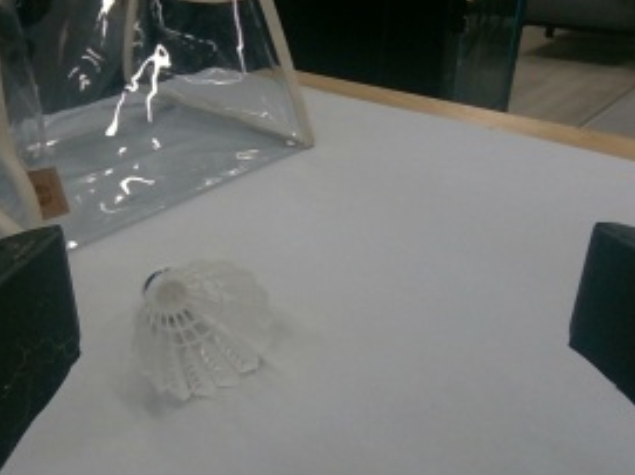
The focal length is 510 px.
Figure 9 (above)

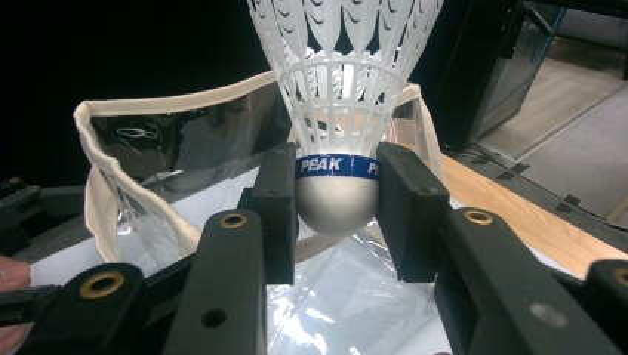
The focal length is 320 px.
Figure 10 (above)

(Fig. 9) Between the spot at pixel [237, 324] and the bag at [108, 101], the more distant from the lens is the bag at [108, 101].
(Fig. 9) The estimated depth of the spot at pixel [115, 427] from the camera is 21.3 cm.
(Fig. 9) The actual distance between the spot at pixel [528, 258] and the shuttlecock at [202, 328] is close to 19.3 cm.
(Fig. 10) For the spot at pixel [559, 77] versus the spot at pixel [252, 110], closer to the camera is the spot at pixel [252, 110].
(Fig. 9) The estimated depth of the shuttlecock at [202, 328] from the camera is 26.3 cm.
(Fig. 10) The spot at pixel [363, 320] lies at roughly 29.2 cm from the camera.
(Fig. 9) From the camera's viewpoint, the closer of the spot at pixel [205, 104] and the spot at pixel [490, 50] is the spot at pixel [205, 104].
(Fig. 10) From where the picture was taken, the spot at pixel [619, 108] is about 204.9 cm away.
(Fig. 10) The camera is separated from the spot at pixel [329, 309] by 29.8 cm.
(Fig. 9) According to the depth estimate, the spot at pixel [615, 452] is 19.9 cm from the camera.
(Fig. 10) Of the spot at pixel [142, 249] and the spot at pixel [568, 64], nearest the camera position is the spot at pixel [142, 249].
